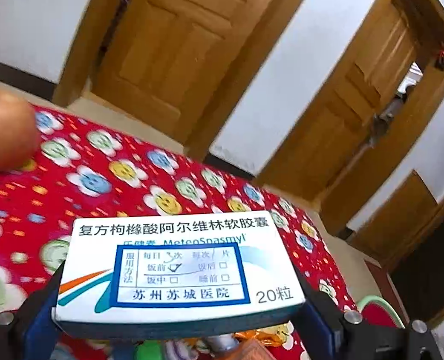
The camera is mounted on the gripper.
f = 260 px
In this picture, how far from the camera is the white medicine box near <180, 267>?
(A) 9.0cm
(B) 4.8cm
A
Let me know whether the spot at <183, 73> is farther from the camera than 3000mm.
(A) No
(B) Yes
A
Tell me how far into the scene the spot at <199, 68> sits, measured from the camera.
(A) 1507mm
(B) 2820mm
A
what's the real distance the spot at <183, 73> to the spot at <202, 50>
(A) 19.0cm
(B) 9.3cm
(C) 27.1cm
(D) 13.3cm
A
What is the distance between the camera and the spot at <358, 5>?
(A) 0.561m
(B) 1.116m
B
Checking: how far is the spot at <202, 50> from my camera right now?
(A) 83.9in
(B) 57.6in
B
